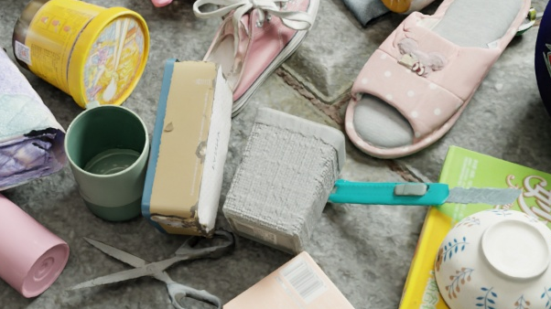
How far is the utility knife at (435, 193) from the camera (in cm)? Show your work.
Edge pixels: (332, 190), (518, 198)
Physical span across the view ≈ 17.8 cm
Apparent span = √((518 - 332)² + (198 - 190)²) = 186 px
Focal length ≈ 840 px
Depth = focal length · physical span / apparent span = 840 · 17.8 / 186 = 80.4 cm
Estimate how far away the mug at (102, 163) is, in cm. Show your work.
Edge pixels: (108, 104), (108, 221)
Physical span across the view ≈ 11.9 cm
Apparent span = 221 - 104 = 117 px
Depth = focal length · physical span / apparent span = 840 · 11.9 / 117 = 85.4 cm
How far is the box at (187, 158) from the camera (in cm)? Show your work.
Edge pixels: (203, 61), (175, 234)
Physical span across the view ≈ 17.5 cm
Apparent span = √((203 - 175)² + (234 - 61)²) = 175 px
Depth = focal length · physical span / apparent span = 840 · 17.5 / 175 = 84.0 cm
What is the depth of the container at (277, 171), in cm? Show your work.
Edge pixels: (307, 119), (261, 243)
Physical span across the view ≈ 13.0 cm
Apparent span = √((307 - 261)² + (243 - 119)²) = 132 px
Depth = focal length · physical span / apparent span = 840 · 13.0 / 132 = 82.7 cm
